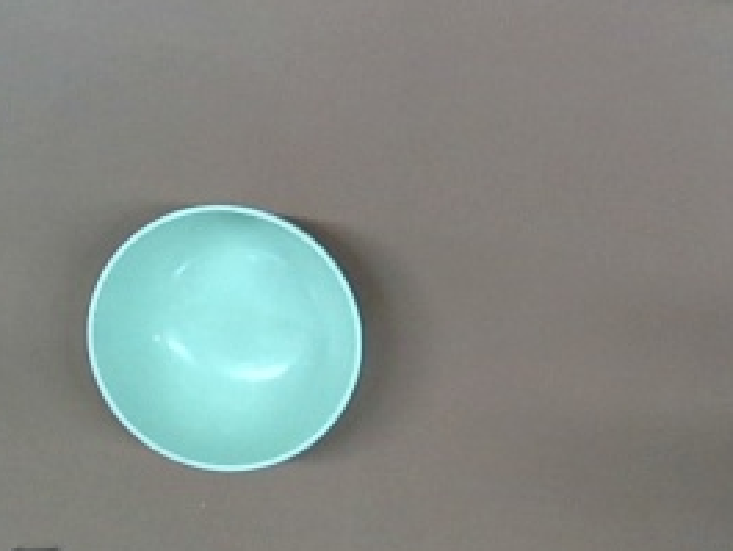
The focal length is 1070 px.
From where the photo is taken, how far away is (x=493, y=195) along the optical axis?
0.56m

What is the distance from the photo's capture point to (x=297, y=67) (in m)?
0.55

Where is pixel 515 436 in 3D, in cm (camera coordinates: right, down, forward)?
(8.2, 8.7, 58.9)

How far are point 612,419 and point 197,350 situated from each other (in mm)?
227

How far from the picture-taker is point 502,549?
1.986 ft

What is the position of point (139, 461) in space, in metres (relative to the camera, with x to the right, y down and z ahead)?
(-0.124, 0.101, 0.612)

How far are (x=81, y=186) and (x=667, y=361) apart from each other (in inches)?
12.86

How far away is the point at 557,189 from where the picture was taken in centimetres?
55.6

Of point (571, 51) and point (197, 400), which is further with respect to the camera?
point (197, 400)

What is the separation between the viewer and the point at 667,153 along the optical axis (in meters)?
0.55

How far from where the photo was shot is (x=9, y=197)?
58.4 cm

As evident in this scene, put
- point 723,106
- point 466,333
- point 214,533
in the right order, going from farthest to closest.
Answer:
1. point 214,533
2. point 466,333
3. point 723,106

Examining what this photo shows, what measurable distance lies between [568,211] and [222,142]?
185 millimetres

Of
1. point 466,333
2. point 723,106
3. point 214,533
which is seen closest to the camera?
point 723,106

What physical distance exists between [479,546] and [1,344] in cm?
28.5

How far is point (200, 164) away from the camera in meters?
0.57

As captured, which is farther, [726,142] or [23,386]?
[23,386]

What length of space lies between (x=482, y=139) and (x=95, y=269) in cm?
21.9

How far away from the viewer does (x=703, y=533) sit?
1.944 feet

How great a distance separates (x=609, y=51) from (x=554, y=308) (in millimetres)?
139

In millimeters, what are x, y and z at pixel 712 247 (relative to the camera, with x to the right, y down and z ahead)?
(183, -15, 556)

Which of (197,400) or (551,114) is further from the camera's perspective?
(197,400)

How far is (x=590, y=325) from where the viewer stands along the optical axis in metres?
0.57
